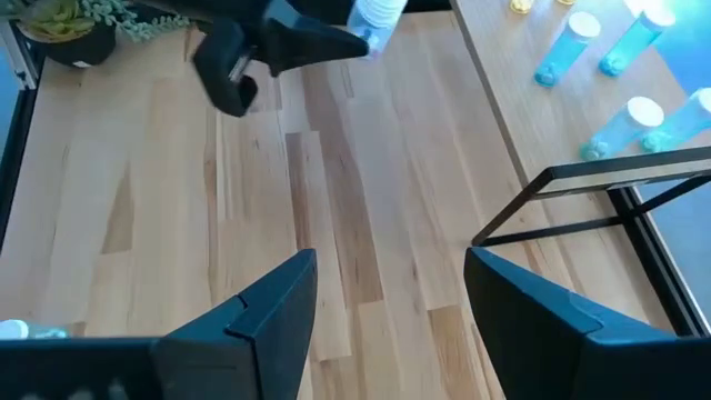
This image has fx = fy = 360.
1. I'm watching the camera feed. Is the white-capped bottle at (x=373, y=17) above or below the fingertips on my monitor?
above
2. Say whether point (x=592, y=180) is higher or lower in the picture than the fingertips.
higher
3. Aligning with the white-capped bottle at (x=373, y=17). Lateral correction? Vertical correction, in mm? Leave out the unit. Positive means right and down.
(-3, -89)
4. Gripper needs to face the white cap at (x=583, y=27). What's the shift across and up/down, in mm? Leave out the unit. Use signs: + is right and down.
(168, -85)
